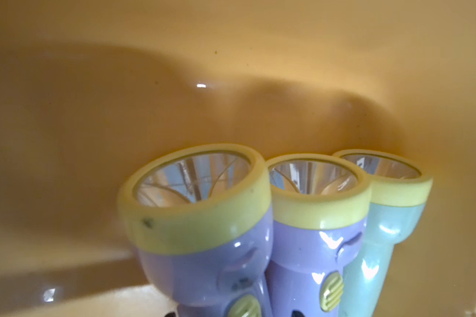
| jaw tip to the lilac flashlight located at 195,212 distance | 5.6 cm. |
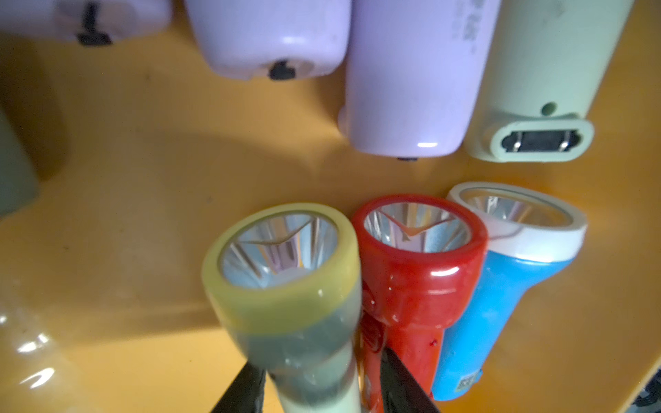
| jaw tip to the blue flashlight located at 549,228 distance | 9.3 cm. |
